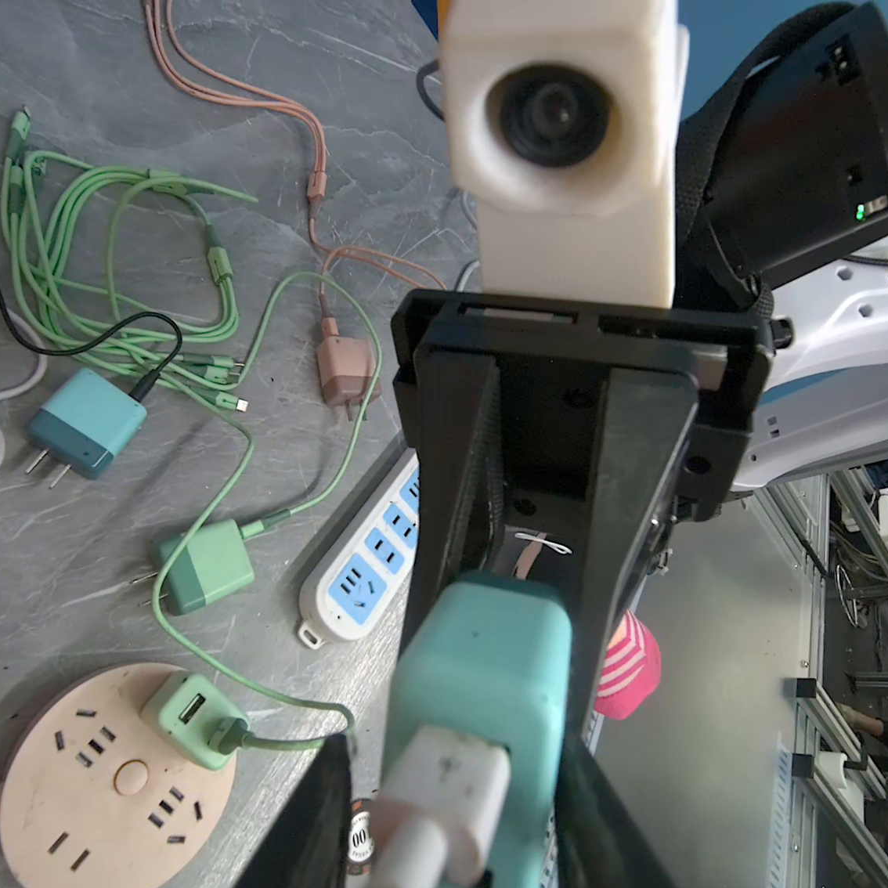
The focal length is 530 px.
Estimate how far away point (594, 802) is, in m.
0.07
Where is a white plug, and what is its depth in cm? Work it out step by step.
Pixel: (437, 810)
Opposite edges: (372, 826), (487, 857)
Size in pixels = sqrt((487 - 372)**2 + (857 - 826)**2) = 119 px
Real size ~ 1.4 cm
Distance from the camera = focal length * real size / size in pixels = 530 * 1.4 / 119 = 6.2 cm
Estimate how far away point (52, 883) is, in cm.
23.3
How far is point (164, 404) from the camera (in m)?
0.34
